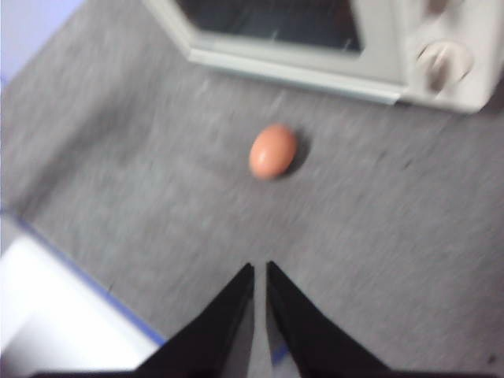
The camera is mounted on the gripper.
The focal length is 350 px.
the toaster oven from gripper fingertips (inches) = 9.2
fingertip approach offset of the egg (inches) = 9.3
the egg L/R of the fingertips = right
